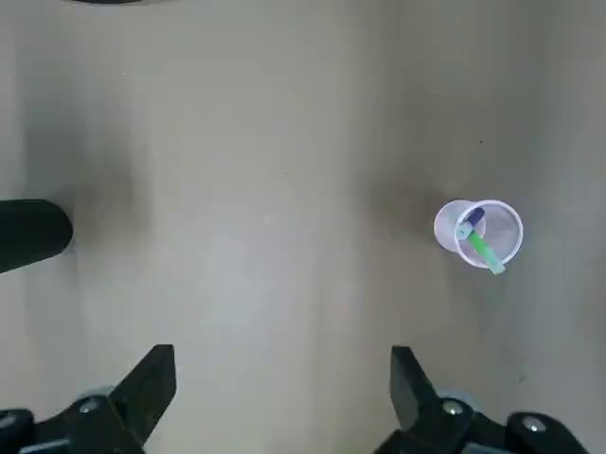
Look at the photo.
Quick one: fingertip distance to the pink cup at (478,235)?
~426 millimetres

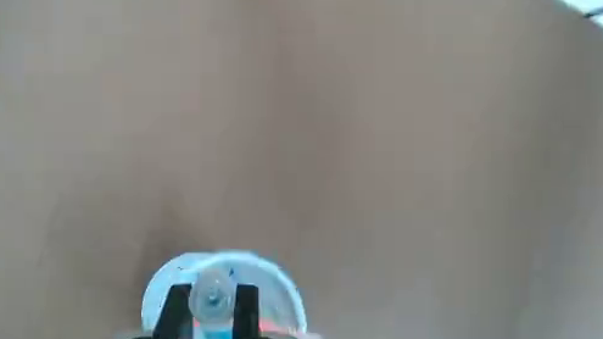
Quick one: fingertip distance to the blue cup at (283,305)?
~70 millimetres

